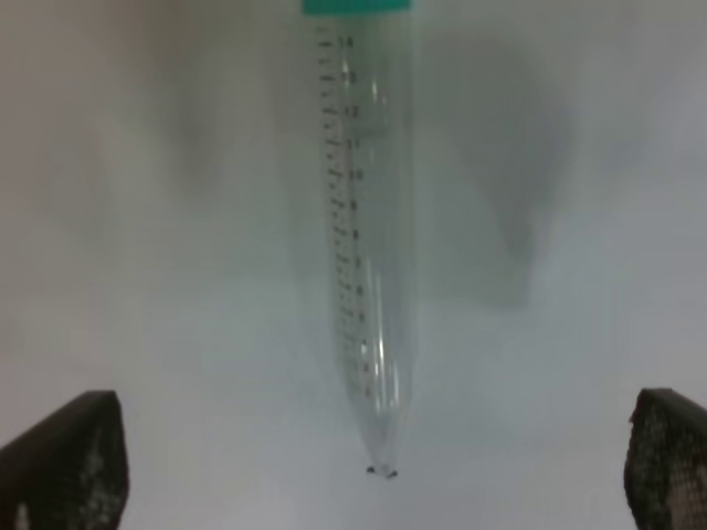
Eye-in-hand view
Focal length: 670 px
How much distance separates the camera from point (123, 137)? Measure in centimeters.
about 14.9 centimeters

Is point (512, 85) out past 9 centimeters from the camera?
yep

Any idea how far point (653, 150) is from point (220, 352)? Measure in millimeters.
about 111 millimeters

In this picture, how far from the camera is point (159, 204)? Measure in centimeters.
about 15.5 centimeters

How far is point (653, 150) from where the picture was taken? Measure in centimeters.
about 14.9 centimeters

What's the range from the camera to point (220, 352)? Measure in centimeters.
about 16.8 centimeters

